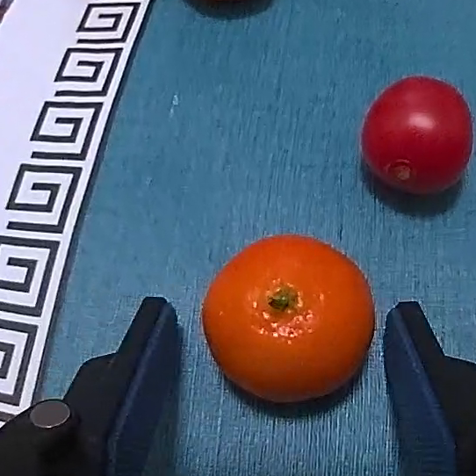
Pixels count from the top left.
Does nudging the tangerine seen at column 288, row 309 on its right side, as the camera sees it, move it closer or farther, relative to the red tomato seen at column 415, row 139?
farther
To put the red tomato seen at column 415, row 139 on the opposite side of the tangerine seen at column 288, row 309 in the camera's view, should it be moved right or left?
left
